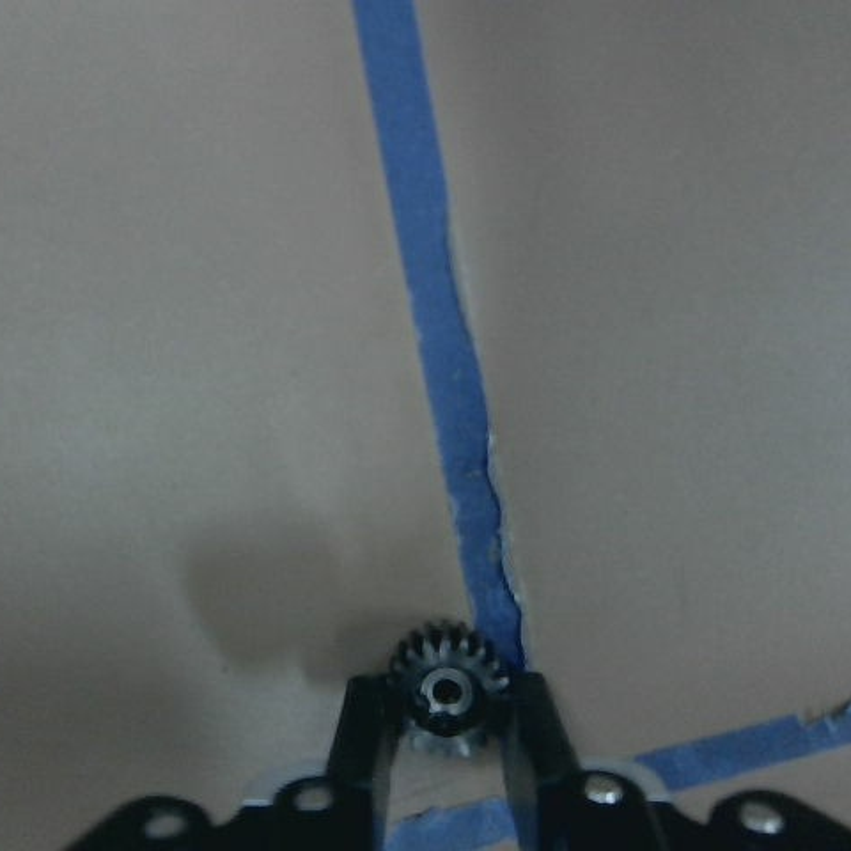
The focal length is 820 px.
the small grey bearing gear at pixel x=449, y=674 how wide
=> 2.0 centimeters.
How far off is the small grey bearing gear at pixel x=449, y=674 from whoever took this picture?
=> 14.7 centimeters.
